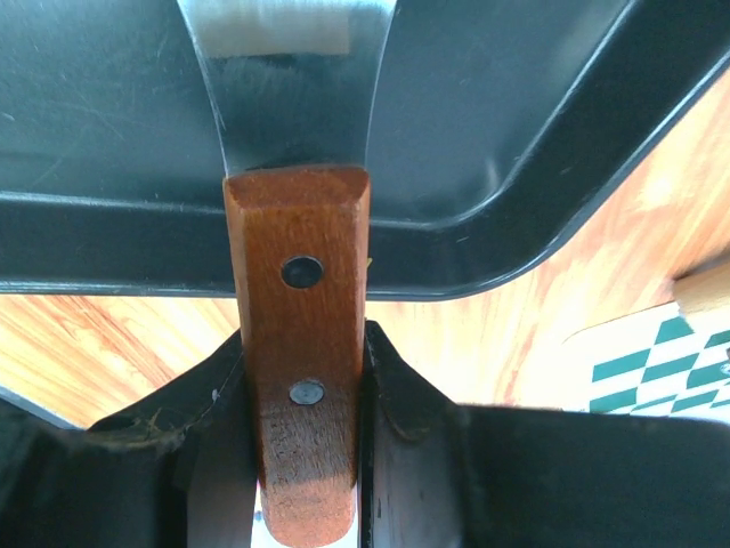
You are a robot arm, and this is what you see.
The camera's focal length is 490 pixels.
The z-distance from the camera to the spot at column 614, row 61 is 135 mm.
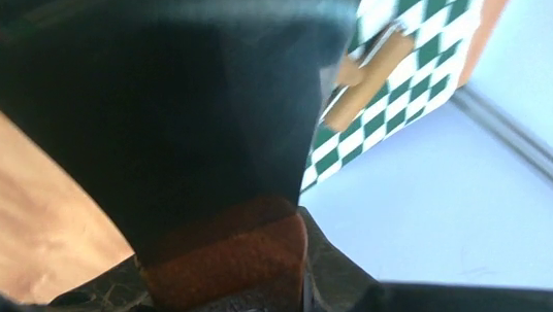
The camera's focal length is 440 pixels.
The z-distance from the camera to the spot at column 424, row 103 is 601 mm.
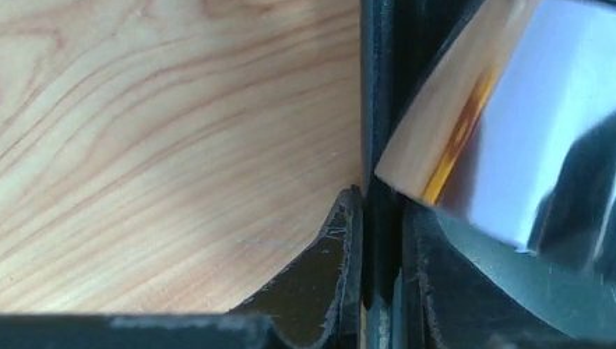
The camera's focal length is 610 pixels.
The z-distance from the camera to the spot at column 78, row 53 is 134 mm.
